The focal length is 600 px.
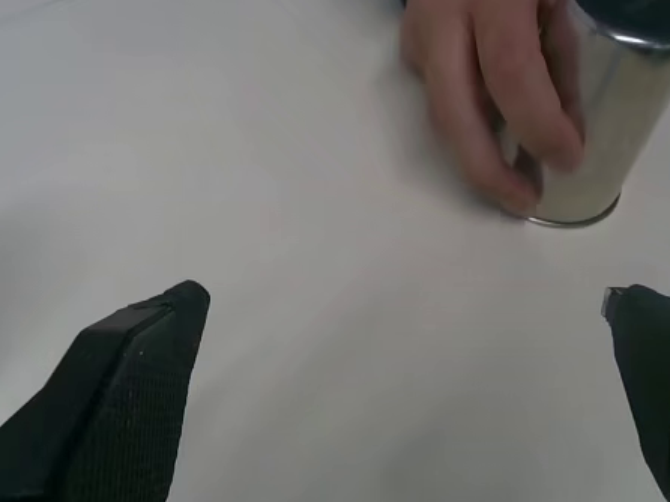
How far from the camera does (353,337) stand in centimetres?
20.5

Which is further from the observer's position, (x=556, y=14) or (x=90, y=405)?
(x=556, y=14)

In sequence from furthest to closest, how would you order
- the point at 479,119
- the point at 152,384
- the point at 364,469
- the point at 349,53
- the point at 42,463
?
1. the point at 349,53
2. the point at 479,119
3. the point at 364,469
4. the point at 152,384
5. the point at 42,463

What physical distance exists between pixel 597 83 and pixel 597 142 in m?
0.023

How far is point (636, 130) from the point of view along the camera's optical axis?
20.4 cm

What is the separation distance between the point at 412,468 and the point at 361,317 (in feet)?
0.183

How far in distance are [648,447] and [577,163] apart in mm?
146

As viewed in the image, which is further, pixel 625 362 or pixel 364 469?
pixel 364 469

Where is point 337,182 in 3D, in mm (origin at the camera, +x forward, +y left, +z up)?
(246, -1, 28)

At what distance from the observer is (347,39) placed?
0.295 metres

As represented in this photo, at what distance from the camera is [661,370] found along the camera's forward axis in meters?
0.080

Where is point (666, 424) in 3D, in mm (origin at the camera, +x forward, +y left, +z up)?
(79, -46, -24)

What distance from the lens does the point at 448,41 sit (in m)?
0.221

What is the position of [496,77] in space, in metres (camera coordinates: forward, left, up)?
(0.204, -0.056, 0.060)

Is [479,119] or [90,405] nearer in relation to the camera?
[90,405]

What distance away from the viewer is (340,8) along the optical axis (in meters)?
0.308

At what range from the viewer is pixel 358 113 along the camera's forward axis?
268 millimetres

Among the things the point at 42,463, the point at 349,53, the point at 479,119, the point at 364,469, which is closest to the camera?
the point at 42,463

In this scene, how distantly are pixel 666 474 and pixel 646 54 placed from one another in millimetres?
148

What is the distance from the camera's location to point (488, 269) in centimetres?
22.3

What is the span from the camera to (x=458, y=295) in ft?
0.709

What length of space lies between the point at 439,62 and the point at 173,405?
177mm

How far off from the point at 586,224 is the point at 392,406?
0.374 feet
